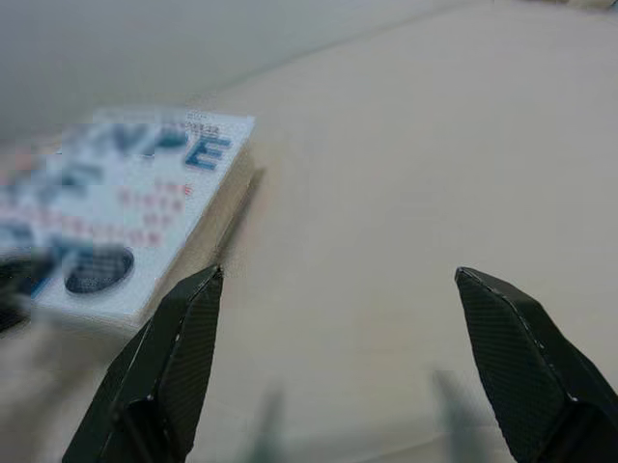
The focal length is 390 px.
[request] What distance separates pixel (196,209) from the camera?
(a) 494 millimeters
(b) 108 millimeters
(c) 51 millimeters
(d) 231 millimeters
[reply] d
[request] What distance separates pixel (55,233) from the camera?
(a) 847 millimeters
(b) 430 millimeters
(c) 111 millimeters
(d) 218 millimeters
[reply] d
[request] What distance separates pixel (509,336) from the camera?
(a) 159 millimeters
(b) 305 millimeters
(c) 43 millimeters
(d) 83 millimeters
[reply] d
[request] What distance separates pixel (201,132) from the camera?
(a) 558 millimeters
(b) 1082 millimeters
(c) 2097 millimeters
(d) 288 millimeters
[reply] d
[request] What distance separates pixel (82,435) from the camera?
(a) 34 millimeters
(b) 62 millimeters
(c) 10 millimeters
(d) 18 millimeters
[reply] b
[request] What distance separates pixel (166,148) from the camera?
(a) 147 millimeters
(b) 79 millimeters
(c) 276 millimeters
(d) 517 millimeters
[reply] c
